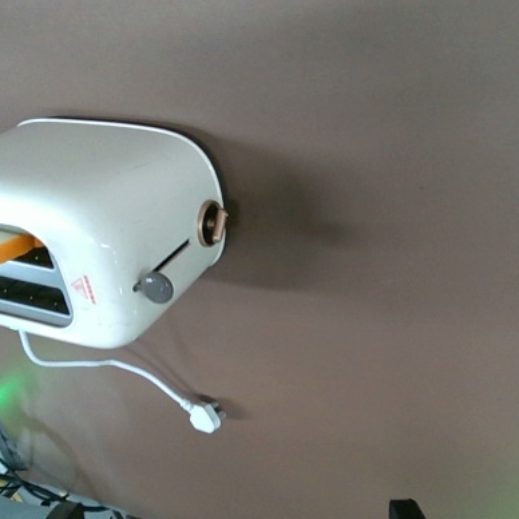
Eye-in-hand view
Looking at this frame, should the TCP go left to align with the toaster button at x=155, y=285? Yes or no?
Yes

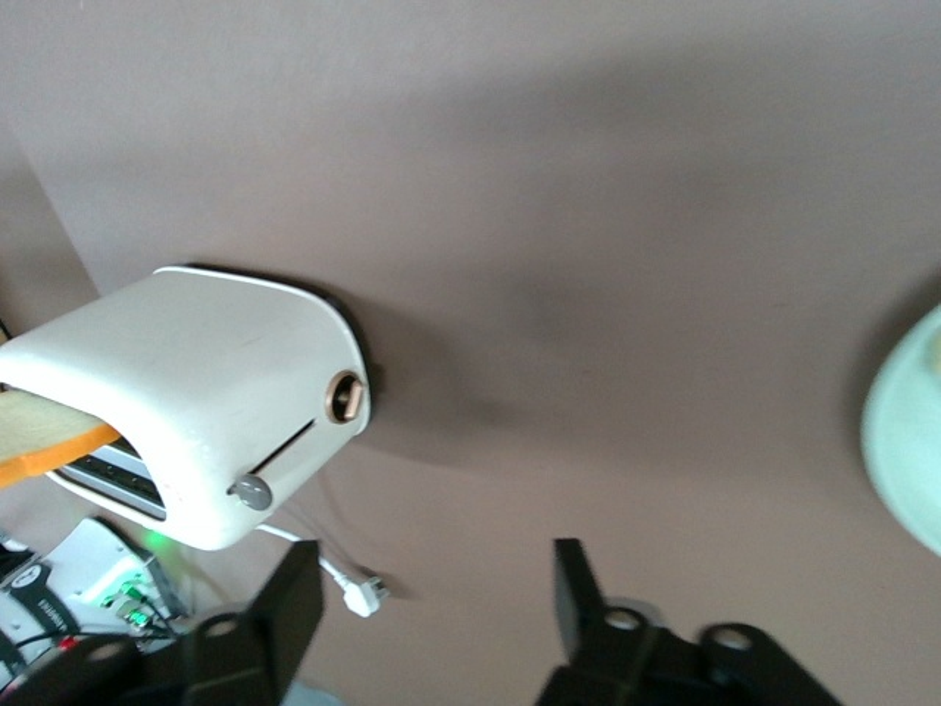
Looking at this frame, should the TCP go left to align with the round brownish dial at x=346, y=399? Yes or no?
Yes

